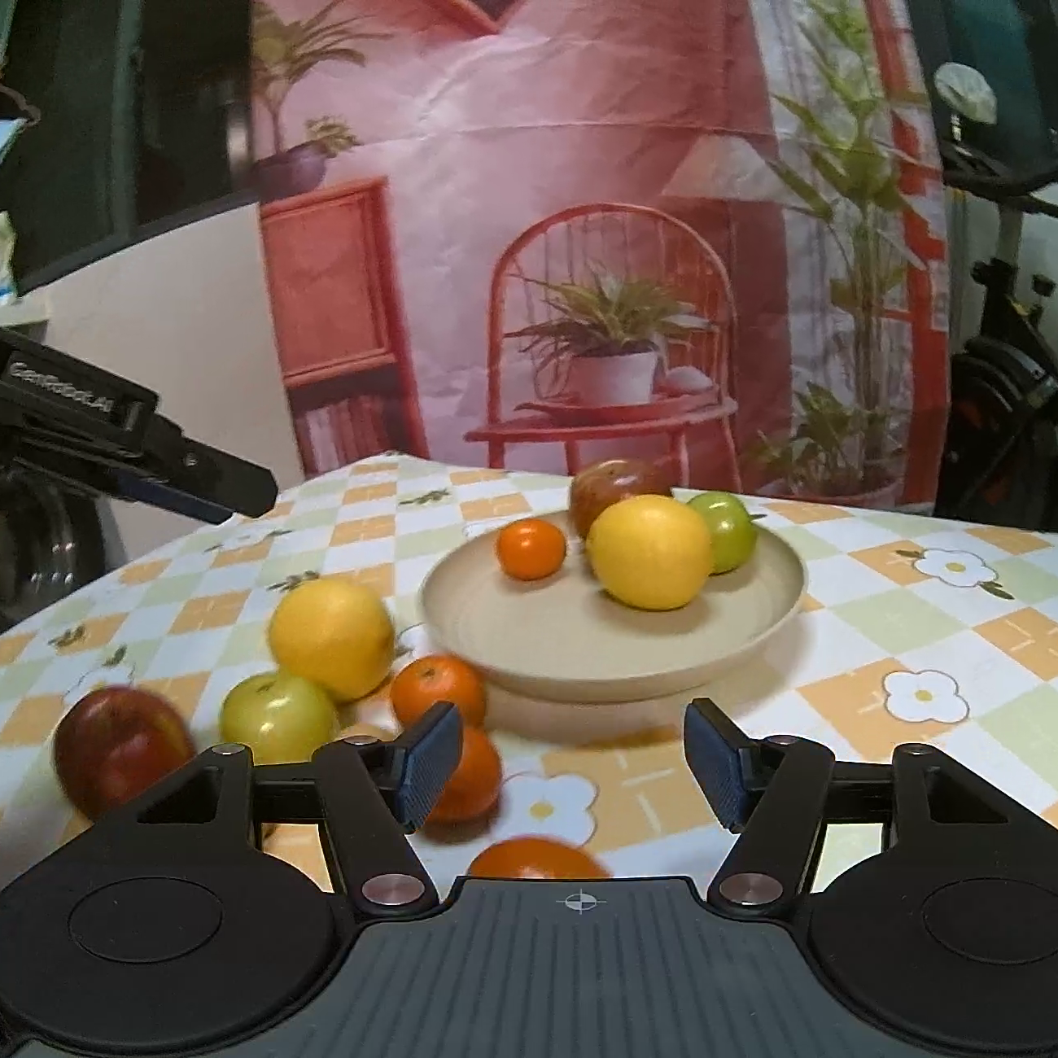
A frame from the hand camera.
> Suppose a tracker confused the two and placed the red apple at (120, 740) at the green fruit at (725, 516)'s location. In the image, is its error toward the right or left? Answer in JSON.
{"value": "right"}
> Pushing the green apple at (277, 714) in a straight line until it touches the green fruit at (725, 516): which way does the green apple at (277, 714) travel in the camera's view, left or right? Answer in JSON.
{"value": "right"}
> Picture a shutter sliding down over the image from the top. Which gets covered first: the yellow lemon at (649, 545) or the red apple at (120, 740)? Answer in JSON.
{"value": "the yellow lemon"}
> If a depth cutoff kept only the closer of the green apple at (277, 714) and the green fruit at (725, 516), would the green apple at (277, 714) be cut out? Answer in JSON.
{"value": "no"}
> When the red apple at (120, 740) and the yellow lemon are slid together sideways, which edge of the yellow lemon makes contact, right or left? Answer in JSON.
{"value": "left"}
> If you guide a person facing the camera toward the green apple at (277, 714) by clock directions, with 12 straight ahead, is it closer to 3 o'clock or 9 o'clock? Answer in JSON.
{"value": "3 o'clock"}
